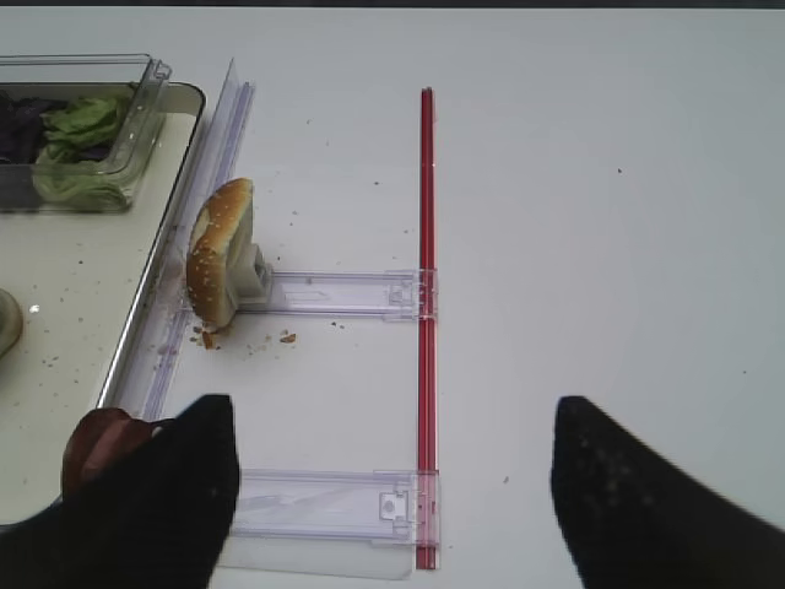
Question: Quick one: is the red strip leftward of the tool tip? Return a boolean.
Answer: false

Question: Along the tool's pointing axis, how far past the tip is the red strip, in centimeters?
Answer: 19.5 centimeters

